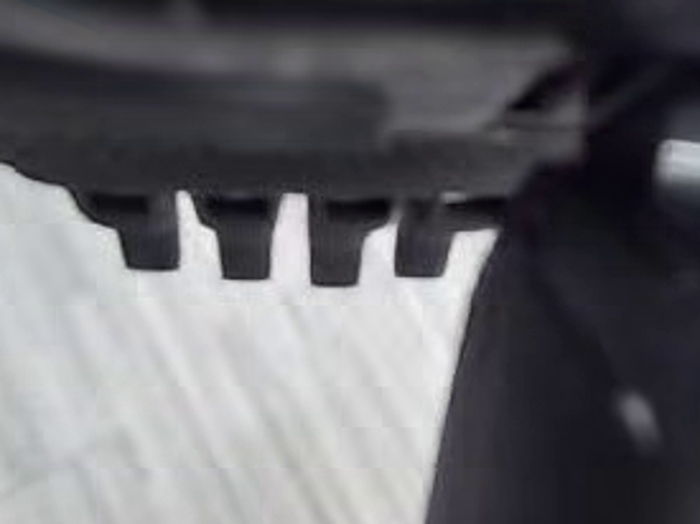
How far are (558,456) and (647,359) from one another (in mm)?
10

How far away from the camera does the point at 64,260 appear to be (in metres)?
0.99

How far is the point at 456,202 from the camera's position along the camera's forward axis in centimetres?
8.5

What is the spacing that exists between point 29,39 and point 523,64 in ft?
0.11

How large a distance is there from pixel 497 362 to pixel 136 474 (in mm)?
898

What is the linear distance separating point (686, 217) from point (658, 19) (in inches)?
0.60

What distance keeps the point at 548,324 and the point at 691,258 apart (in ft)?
0.04

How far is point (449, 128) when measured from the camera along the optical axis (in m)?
0.06

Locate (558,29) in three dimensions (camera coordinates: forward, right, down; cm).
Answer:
(5.0, 1.3, -1.4)

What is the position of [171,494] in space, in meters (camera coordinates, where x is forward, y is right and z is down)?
(0.912, -0.221, 0.292)

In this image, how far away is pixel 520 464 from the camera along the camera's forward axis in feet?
0.20

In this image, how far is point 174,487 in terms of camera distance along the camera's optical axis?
918 millimetres

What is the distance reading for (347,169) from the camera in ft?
0.24

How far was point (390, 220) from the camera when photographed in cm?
9.5

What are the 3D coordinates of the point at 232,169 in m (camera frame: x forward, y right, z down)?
(0.074, -0.011, -0.009)

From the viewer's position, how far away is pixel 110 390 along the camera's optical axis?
92.7 cm

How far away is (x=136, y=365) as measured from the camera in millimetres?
984
